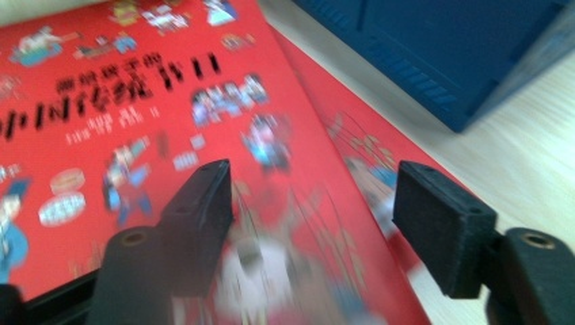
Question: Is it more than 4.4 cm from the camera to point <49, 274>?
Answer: yep

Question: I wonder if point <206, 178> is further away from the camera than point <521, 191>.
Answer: nope

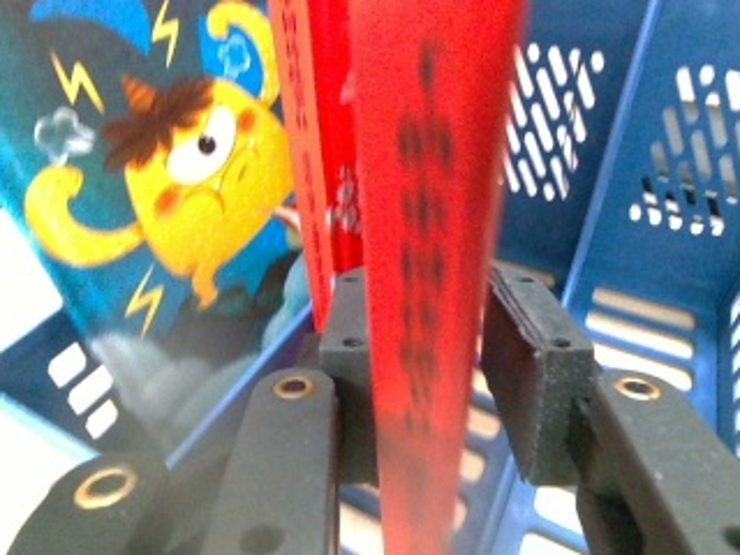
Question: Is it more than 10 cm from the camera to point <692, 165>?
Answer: yep

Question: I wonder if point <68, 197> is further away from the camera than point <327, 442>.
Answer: yep

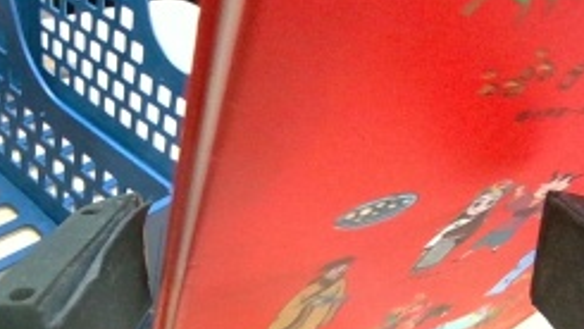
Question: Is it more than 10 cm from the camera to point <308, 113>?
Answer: nope

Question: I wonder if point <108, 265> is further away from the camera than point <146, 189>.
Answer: nope

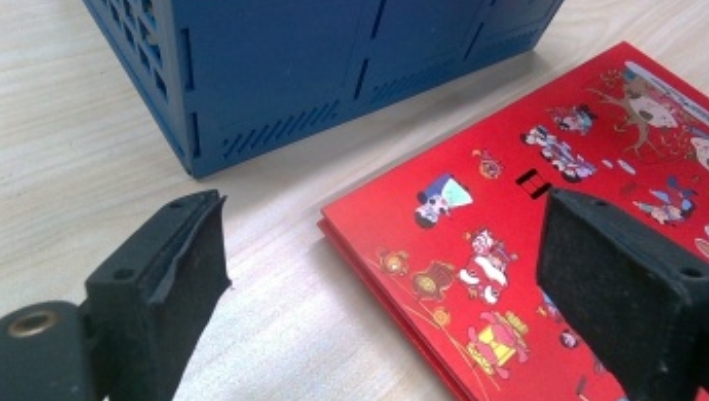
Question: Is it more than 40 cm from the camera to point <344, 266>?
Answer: nope

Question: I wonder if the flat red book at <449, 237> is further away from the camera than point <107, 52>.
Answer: nope

